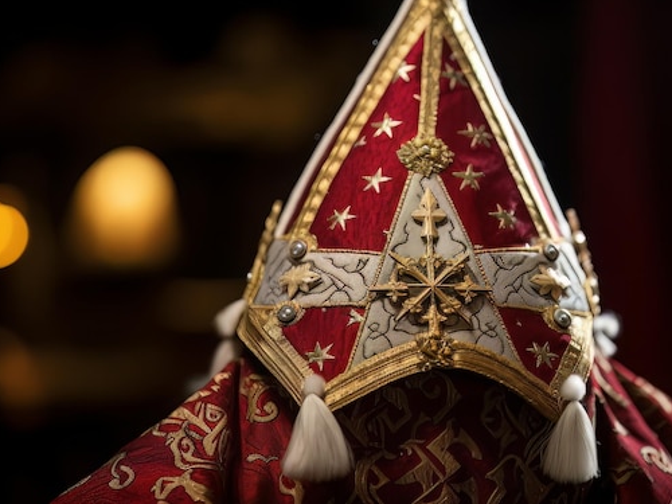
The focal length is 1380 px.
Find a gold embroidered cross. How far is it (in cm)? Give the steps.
Location: (430, 277)
Opposite edges: (425, 190), (434, 339)
Span in pixels = sqrt((434 - 425)^2 + (339 - 190)^2) = 149 px
Physical span: about 12.1 cm
Distance from the camera = focal length * physical span / span in pixels = 1380 * 12.1 / 149 = 112.1 cm
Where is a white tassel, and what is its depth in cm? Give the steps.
Location: (316, 440)
Opposite edges: (312, 374), (319, 481)
Span in pixels = sqrt((319 - 312)^2 + (481 - 374)^2) = 107 px
Physical span: about 8.3 cm
Distance from the camera = focal length * physical span / span in pixels = 1380 * 8.3 / 107 = 107.0 cm
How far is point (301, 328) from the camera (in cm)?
112.2
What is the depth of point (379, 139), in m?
1.182
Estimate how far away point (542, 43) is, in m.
1.546
